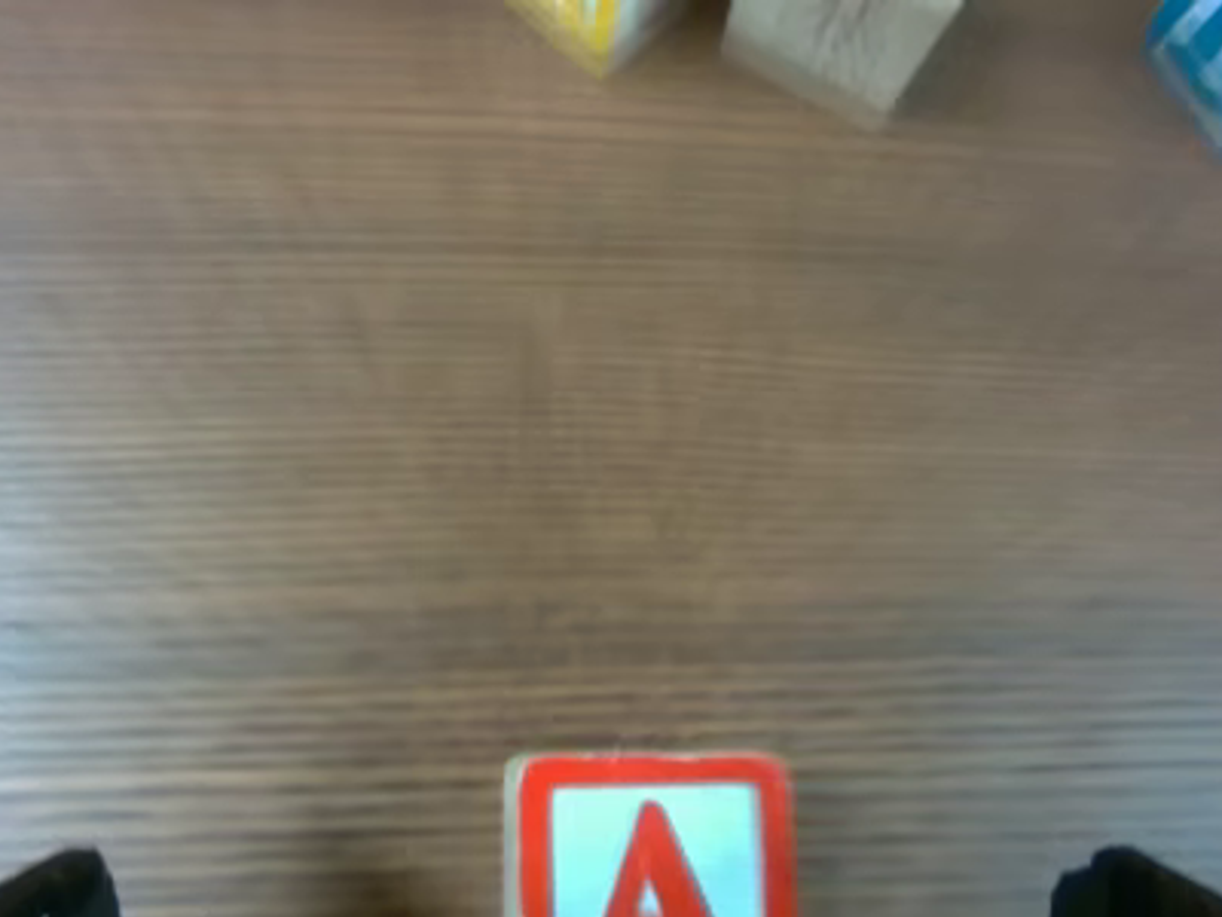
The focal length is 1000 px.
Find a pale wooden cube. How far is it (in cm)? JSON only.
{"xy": [841, 50], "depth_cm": 15.3}
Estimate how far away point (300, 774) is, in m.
0.131
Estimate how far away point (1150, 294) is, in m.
0.162
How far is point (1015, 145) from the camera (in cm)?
16.5
